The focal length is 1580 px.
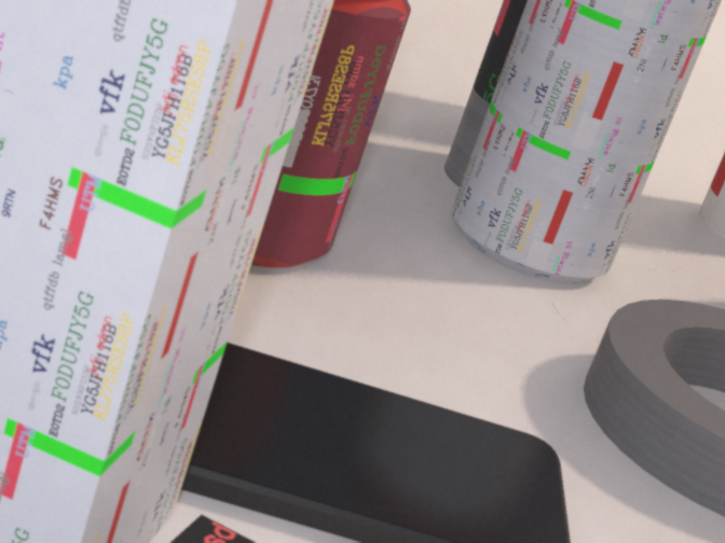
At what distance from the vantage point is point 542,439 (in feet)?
1.64

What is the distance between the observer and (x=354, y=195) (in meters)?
0.64

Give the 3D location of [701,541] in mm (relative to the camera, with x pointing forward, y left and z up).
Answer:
(471, -102, -81)

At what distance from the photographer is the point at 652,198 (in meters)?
0.76

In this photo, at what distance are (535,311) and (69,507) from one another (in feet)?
0.98

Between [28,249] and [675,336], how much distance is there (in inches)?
12.01

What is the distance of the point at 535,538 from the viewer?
427 mm

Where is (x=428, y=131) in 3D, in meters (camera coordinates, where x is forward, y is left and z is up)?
(0.745, -0.031, 0.066)

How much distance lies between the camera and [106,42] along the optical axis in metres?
0.29

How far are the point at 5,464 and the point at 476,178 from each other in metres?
0.33

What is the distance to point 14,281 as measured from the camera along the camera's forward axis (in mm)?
308

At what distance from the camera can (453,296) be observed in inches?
22.77

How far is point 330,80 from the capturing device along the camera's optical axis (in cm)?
51.7

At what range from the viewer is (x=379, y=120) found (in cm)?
73.7

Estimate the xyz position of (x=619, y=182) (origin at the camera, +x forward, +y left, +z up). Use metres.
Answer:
(0.602, -0.099, 0.034)

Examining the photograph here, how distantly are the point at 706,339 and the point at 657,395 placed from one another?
0.252 feet
